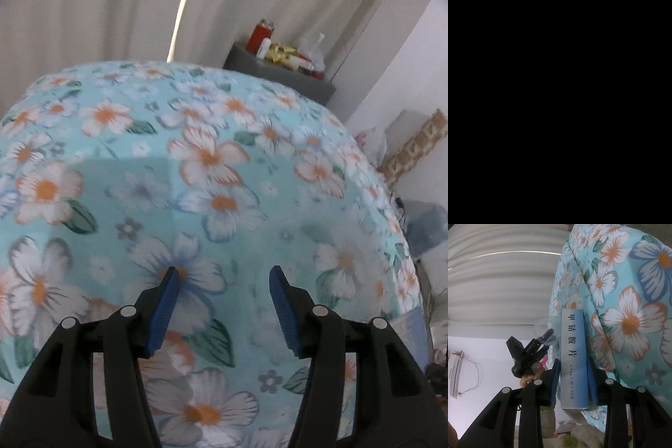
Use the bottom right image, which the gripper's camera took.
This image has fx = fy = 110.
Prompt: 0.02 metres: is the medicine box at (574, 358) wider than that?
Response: Yes.

